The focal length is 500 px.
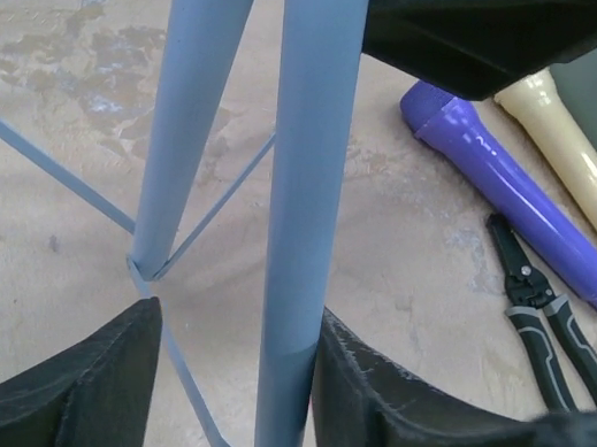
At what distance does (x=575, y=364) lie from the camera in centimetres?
37.3

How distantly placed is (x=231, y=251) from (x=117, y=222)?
73 millimetres

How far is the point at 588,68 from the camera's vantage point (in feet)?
1.429

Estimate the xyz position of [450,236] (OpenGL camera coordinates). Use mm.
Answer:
(115, -10, -390)

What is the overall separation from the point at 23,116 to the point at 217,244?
0.151 meters

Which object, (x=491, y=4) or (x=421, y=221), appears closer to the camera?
(x=491, y=4)

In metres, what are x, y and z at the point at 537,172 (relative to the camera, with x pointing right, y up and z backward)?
(0.211, 0.045, -0.458)

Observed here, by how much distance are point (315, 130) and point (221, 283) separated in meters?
0.233

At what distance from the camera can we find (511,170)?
39.6 cm

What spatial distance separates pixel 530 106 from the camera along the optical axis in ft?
1.486

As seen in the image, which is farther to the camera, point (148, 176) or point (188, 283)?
point (188, 283)

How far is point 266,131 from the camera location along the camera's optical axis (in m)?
0.373

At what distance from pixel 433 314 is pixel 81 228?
0.240 m

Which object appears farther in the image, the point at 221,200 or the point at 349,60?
the point at 221,200

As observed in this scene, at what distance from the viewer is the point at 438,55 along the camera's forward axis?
187 millimetres

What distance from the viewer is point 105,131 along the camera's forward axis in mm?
324

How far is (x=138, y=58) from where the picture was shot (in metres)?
0.362
